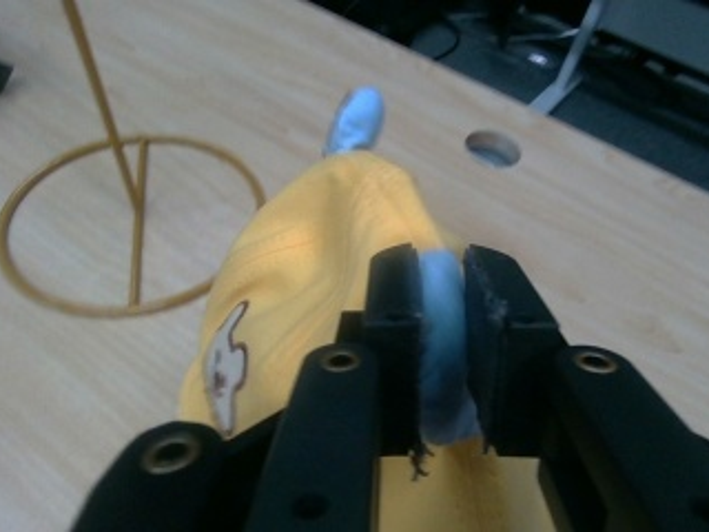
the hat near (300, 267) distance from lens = 14.8 cm
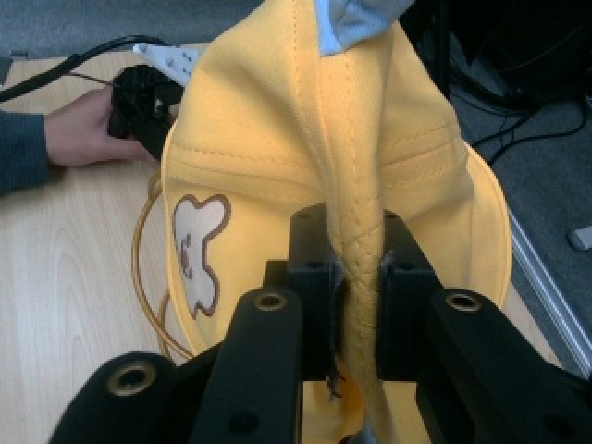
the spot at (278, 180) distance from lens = 12.4 cm
